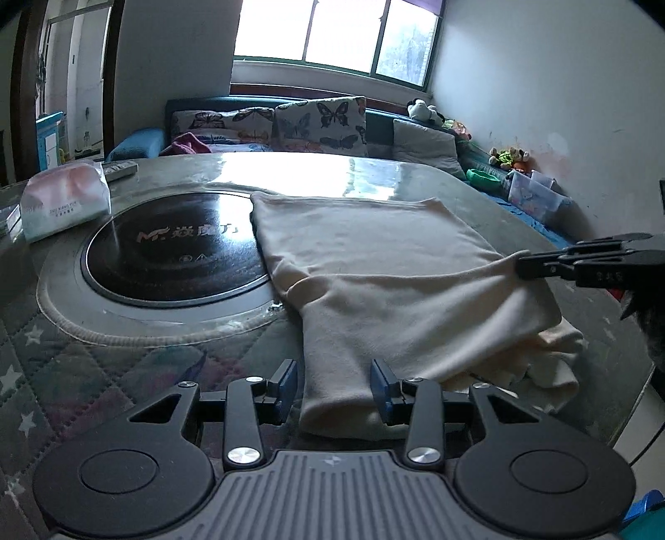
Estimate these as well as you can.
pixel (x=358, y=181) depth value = 50.5 centimeters.
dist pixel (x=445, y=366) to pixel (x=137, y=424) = 15.8 centimeters.
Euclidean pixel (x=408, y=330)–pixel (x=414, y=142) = 219.1 centimeters.
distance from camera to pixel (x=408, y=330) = 19.4 centimeters.
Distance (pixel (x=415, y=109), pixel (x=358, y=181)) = 210.6 centimeters.
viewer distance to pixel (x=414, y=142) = 201.2 centimeters.
